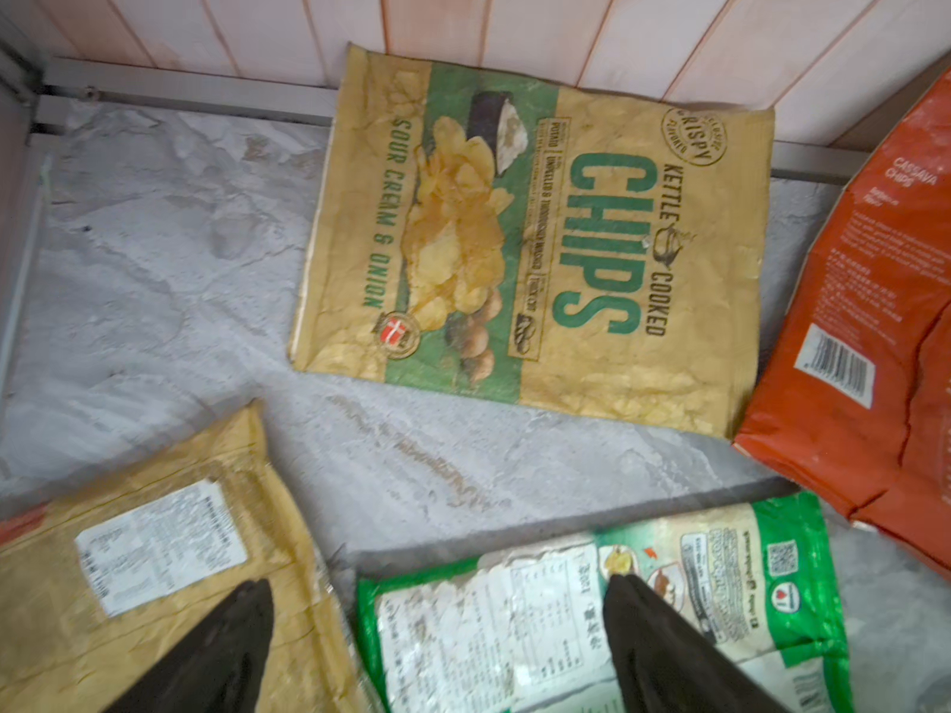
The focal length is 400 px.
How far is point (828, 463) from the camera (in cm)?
23.5
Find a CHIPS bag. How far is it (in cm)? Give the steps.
Location: (534, 258)
Edge pixels: (318, 208), (758, 276)
Span in pixels = √((758 − 318)² + (276 − 208)²) = 445 px
Real span ≈ 29.2 cm
Depth = focal length × real span / span in pixels = 400 × 29.2 / 445 = 26.2 cm
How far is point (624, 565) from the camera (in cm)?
24.6
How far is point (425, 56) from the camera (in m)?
0.270
